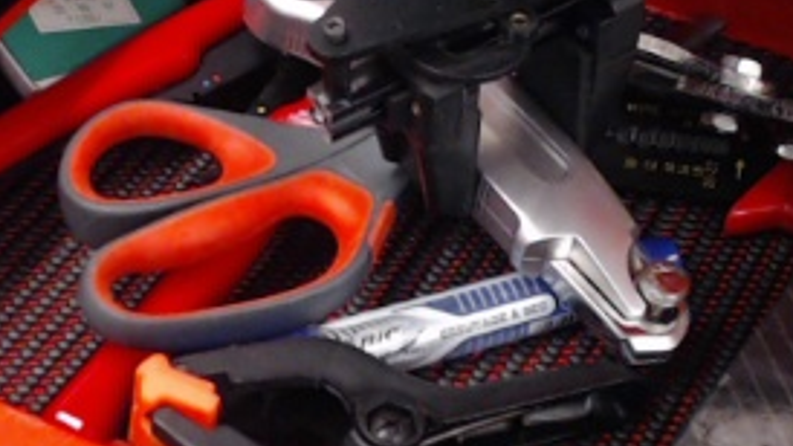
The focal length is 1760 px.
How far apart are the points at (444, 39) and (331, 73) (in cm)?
3.2
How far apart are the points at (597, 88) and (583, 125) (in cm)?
1.5
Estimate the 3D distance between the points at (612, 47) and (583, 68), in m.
0.012
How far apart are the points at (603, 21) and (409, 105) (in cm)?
5.2
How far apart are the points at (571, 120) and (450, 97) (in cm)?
5.9
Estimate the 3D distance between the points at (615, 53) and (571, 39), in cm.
1.2
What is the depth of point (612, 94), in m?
0.430
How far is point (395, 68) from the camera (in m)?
0.386
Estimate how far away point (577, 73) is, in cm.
42.6
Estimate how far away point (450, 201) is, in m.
0.423
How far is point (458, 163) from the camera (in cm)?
41.1
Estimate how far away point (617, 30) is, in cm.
41.0
